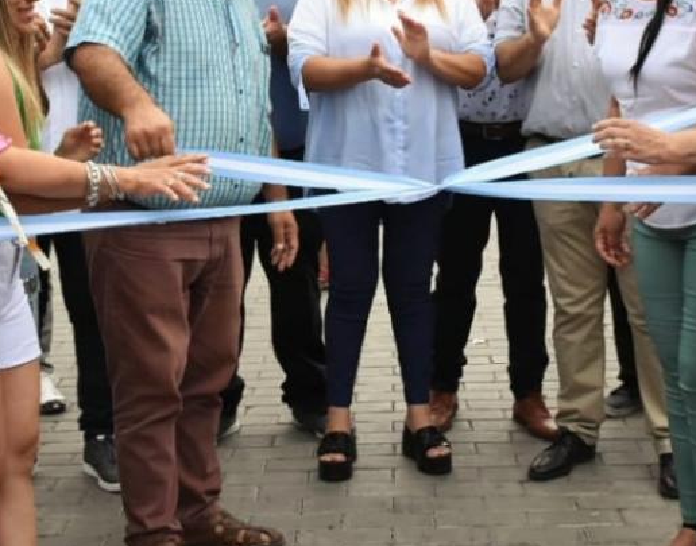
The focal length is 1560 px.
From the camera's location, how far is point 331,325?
231 inches

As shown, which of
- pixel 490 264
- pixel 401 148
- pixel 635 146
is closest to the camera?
pixel 635 146

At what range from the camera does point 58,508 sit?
560 cm

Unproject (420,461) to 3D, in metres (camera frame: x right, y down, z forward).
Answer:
(0.27, 0.70, 5.90)

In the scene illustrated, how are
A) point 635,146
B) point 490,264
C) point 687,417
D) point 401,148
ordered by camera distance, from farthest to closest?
point 490,264 → point 401,148 → point 687,417 → point 635,146

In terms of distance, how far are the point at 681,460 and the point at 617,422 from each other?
1744mm

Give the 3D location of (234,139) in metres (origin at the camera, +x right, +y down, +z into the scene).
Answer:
(-0.35, -0.41, 4.77)

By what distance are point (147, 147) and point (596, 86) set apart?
6.75 ft

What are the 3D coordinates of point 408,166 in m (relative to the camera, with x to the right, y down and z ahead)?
(0.22, -0.39, 5.72)

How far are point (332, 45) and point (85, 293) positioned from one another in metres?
1.39

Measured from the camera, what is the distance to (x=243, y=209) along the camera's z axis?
14.9 feet

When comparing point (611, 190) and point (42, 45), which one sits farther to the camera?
point (42, 45)

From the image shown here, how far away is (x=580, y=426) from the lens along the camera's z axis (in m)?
5.88

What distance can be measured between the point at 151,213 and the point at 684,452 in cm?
174

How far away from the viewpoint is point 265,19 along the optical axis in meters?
6.23

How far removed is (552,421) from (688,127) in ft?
6.83

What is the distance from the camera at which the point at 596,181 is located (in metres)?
4.39

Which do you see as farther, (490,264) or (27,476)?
(490,264)

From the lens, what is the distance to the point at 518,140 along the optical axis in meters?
6.31

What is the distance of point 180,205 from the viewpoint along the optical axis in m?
4.56

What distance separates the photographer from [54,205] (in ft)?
13.0

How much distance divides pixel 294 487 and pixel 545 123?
167cm

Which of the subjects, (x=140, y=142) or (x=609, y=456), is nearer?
(x=140, y=142)
